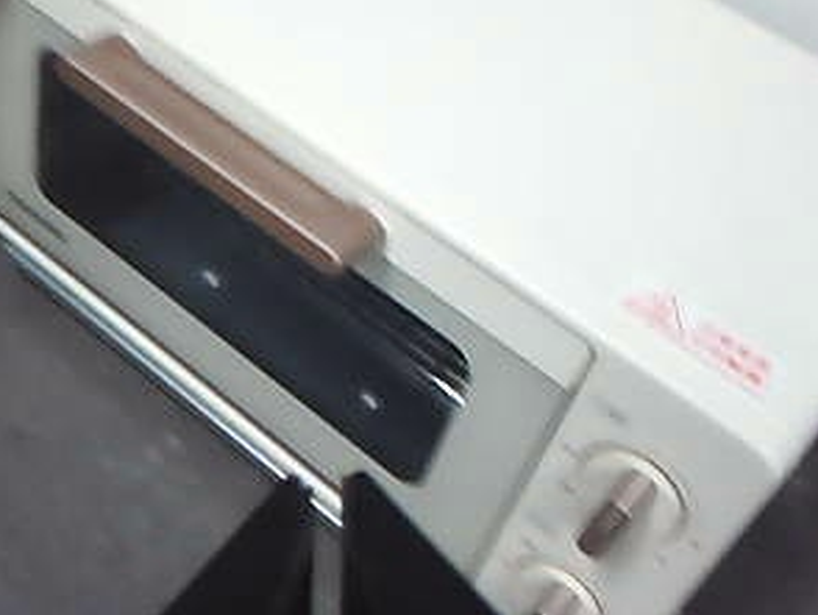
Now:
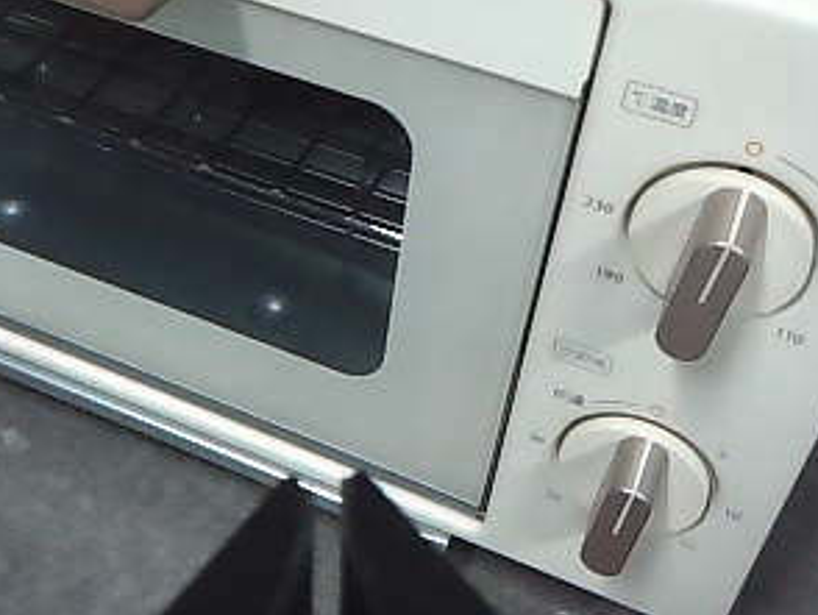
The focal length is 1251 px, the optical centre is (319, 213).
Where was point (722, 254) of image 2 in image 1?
[618, 511]
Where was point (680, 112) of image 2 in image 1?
[620, 421]
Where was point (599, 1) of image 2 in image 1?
[590, 350]
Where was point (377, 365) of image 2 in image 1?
[420, 480]
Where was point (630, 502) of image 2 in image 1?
out of view
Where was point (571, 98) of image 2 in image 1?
[565, 391]
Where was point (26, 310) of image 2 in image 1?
[205, 366]
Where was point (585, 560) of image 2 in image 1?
out of view
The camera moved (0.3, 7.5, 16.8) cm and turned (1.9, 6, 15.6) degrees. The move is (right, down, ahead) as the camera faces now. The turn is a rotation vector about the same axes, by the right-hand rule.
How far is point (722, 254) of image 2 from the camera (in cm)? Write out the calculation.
In image 1: (618, 511)
Lens distortion: small
Corrected for the turn = (618, 511) rotated by (-1.9, -6, -15.6) degrees = (559, 475)
Shift in y = 475 − 254 = 221 px
Pixels from centre = 475 − 213 = 262 px
Depth = (focal length × move down − pixels from centre × move ahead) ÷ shift = (1251 × 7.5 − 262 × 16.8) ÷ 221 = (9382.5 − 4401.6) ÷ 221 = 4980.9 ÷ 221 = 22.5 cm
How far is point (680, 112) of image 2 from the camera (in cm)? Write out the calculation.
In image 1: (620, 421)
Lens distortion: small
Corrected for the turn = (620, 421) rotated by (-1.9, -6, -15.6) degrees = (536, 389)
Shift in y = 389 − 112 = 277 px
Pixels from centre = 389 − 213 = 176 px
Depth = (focal length × move down − pixels from centre × move ahead) ÷ shift = (1251 × 7.5 − 176 × 16.8) ÷ 277 = (9382.5 − 2956.8) ÷ 277 = 6425.7 ÷ 277 = 23.2 cm
